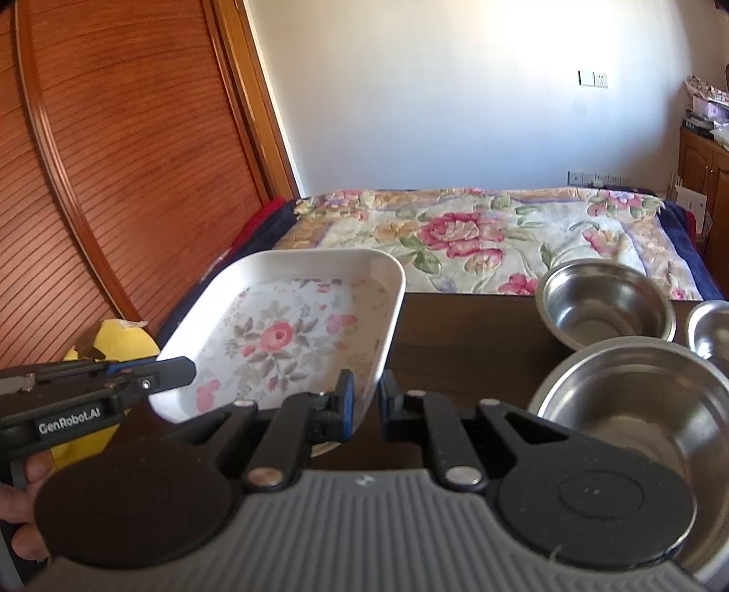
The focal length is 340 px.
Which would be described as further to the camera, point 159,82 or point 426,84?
point 426,84

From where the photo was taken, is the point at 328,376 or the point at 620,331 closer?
the point at 328,376

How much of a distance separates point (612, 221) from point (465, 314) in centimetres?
90.0

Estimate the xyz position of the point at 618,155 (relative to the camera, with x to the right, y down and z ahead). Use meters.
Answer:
(1.404, -0.808, 1.368)

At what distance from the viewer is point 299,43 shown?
1.578 m

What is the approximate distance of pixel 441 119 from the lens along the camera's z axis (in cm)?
166.3

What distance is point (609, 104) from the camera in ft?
4.014

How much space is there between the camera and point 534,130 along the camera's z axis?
150.9 cm

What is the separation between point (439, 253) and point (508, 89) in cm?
123.7

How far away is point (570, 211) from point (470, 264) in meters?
0.463

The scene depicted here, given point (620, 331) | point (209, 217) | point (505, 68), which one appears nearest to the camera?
point (620, 331)

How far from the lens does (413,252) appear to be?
0.935 m

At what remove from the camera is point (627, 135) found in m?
1.274

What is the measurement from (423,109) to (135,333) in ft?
5.765

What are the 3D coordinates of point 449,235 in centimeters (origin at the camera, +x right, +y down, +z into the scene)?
(24.2, -19.4, 97.3)

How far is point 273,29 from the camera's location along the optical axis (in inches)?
60.69

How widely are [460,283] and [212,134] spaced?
2.935 feet

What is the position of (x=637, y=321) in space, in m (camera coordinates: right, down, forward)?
(0.243, 0.019, 0.232)

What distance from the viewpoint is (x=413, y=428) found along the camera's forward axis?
3.73 inches

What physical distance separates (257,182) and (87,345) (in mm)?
838

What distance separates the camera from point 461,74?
145.5 cm

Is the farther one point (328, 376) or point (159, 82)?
point (159, 82)

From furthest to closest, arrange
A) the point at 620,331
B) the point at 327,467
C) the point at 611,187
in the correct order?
the point at 611,187 → the point at 620,331 → the point at 327,467
